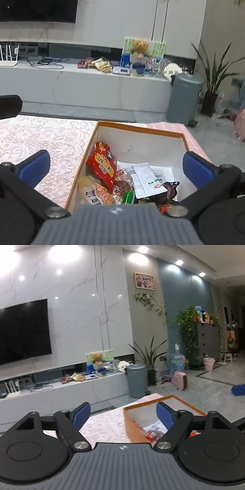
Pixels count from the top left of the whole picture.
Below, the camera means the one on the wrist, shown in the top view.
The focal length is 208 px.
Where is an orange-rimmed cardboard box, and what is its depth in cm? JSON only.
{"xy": [142, 131], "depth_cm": 48.3}
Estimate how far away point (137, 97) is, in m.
1.729
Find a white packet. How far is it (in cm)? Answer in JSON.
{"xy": [146, 177], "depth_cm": 42.0}
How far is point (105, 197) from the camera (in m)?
0.346
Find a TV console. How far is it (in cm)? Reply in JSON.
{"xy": [65, 82], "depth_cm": 163.8}
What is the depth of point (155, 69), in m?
1.776
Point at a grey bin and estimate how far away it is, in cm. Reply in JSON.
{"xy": [184, 96], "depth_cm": 153.8}
